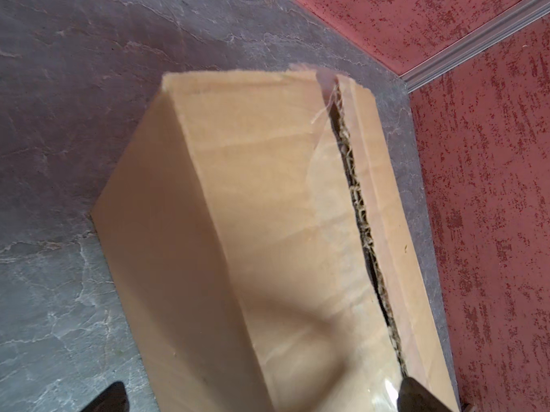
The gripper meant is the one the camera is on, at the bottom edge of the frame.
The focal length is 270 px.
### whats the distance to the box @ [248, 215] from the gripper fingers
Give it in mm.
59 mm

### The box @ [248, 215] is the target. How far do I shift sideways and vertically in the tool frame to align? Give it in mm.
4 mm to the left; 54 mm up

